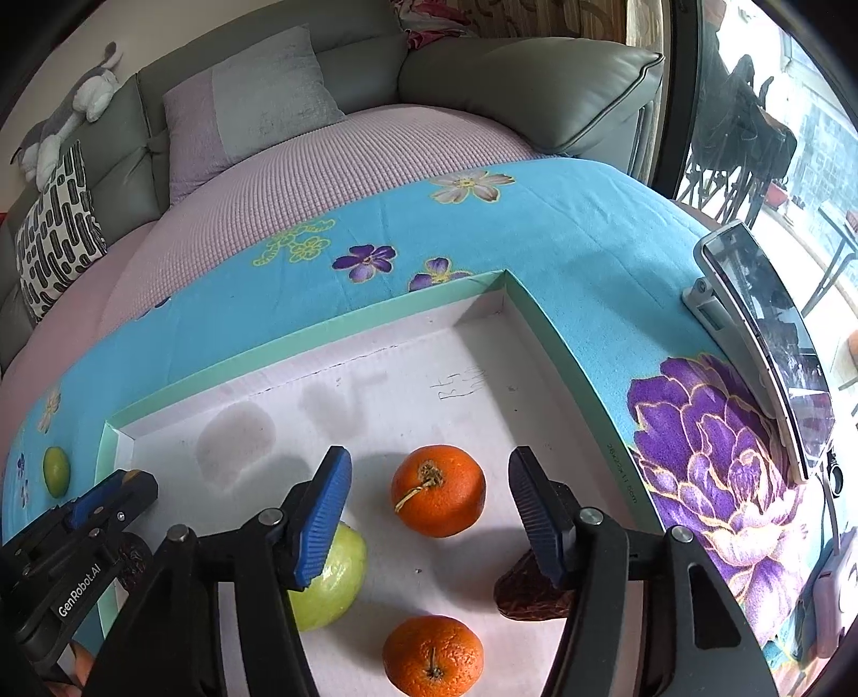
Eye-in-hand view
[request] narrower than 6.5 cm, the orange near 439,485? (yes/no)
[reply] Yes.
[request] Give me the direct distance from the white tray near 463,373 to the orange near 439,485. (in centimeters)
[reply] 7.1 cm.
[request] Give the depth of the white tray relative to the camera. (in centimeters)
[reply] 16.2 cm.
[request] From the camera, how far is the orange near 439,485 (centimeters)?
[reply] 10.2 cm.
